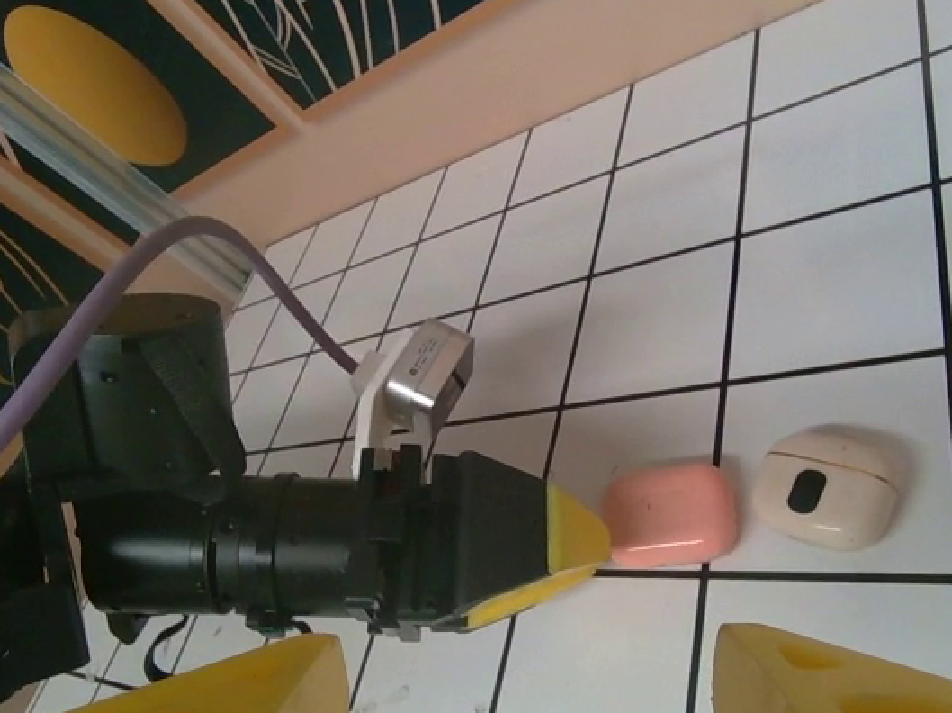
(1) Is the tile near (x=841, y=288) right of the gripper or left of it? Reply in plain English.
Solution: Confirmed: right.
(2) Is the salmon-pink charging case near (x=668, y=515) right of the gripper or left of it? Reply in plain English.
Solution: Confirmed: right.
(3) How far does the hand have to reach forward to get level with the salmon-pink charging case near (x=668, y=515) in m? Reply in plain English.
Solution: The salmon-pink charging case near (x=668, y=515): 0.189 m.
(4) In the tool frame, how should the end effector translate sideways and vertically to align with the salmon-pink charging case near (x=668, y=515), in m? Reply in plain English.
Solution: The in-plane displacement from the gripper axis to the salmon-pink charging case near (x=668, y=515) amounts to 0.066 m to the right and 0.110 m down.
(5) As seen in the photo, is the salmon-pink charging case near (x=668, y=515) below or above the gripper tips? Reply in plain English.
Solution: In the photo, the salmon-pink charging case near (x=668, y=515) is above the gripper tips.
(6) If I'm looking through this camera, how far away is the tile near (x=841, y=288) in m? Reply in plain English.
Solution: The camera is 0.348 m from the tile near (x=841, y=288).
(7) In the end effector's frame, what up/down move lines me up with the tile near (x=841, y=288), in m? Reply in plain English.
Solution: The up/down move of the end effector in its own frame that lines it up with the tile near (x=841, y=288) is 0.032 m down.
